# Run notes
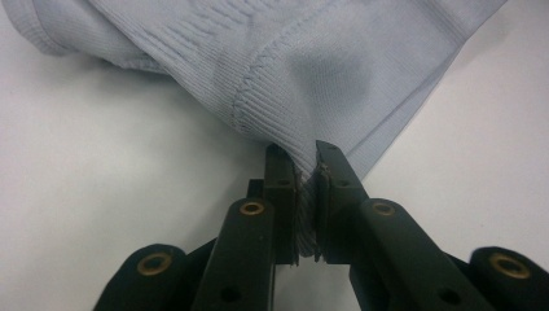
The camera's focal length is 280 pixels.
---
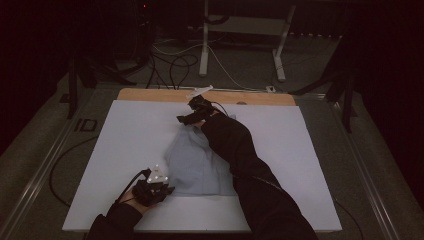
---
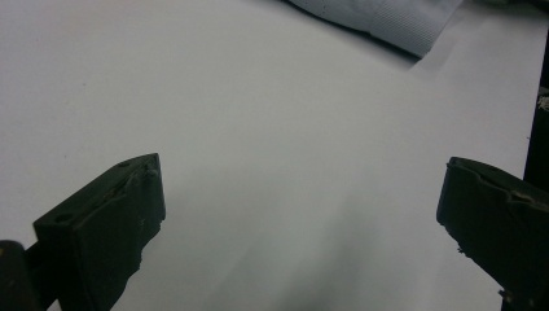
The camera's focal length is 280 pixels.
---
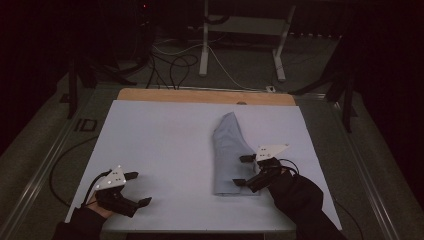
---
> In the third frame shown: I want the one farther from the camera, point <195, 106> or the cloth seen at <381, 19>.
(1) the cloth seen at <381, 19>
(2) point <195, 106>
(1)
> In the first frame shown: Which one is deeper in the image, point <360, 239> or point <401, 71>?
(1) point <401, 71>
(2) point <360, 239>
(1)
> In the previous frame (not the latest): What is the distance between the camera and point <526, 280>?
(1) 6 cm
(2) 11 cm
(1)
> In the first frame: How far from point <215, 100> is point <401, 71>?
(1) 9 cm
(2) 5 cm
(1)
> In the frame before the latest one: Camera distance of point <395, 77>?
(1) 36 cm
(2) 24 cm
(2)
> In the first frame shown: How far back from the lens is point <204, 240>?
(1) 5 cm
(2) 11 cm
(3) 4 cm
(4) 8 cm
(2)
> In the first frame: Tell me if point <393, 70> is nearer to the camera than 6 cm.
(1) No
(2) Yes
(1)
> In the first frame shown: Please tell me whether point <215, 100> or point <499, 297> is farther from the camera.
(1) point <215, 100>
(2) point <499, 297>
(1)
